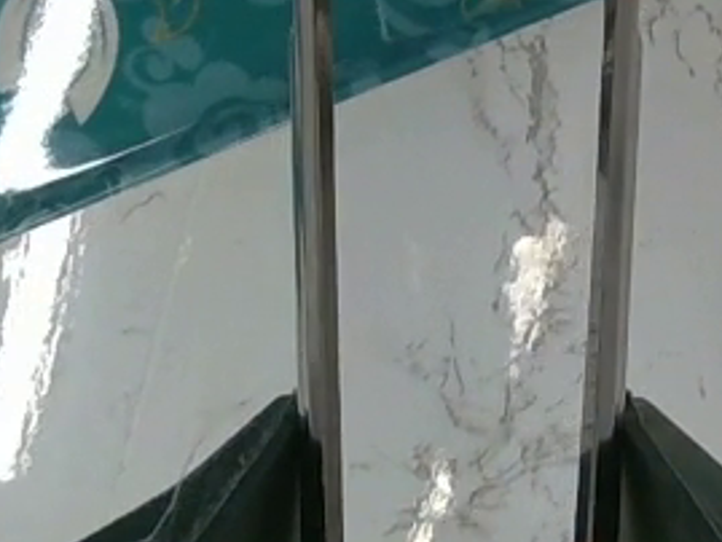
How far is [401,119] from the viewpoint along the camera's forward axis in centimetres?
27.6

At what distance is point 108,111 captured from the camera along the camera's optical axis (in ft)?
0.913

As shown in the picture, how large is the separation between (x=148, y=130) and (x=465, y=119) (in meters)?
0.082

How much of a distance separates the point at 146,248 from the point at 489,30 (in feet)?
0.359

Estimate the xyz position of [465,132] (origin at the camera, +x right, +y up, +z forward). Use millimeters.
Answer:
(28, 36, 276)

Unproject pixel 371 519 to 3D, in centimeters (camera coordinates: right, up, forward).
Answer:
(0.4, -7.2, 30.6)

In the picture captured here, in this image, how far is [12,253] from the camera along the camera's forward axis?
0.294 m

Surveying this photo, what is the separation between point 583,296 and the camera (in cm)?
28.5

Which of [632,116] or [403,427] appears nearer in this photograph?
[632,116]

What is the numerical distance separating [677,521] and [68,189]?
0.219 m

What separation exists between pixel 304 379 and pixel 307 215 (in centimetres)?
4.6

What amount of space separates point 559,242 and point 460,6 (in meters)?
0.068

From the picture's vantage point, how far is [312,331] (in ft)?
0.956

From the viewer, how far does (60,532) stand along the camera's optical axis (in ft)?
1.031

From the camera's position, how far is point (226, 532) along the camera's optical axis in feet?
0.324

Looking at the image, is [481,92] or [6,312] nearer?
[481,92]

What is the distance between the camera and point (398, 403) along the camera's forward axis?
0.297 metres

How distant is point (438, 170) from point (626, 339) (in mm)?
70

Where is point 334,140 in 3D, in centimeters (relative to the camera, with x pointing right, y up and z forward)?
(-0.6, 3.4, 27.8)

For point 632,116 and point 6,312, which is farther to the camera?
point 6,312

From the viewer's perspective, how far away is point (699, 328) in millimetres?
284
